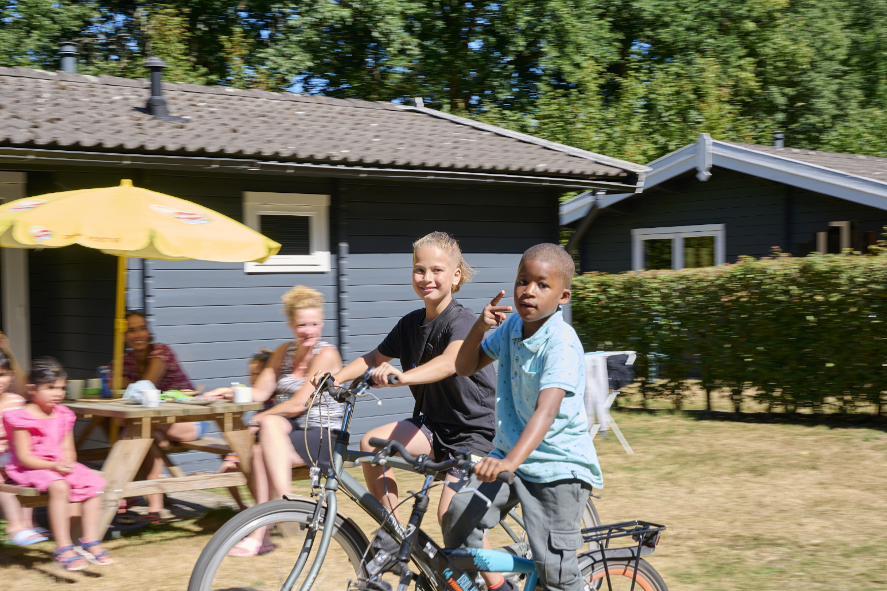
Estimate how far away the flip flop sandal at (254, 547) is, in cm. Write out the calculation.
Edge pixels: (231, 548), (275, 548)
Physical span ≈ 16.9 cm
Apparent span = 275 - 231 = 44 px
Focal length ≈ 1000 px
Distance = focal length × physical span / apparent span = 1000 × 16.9 / 44 = 384.1 cm
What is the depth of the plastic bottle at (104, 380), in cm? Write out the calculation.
Edge pixels: (104, 365), (104, 398)
Physical span ≈ 24.3 cm
Apparent span = 398 - 365 = 33 px
Distance = focal length × physical span / apparent span = 1000 × 24.3 / 33 = 736.4 cm
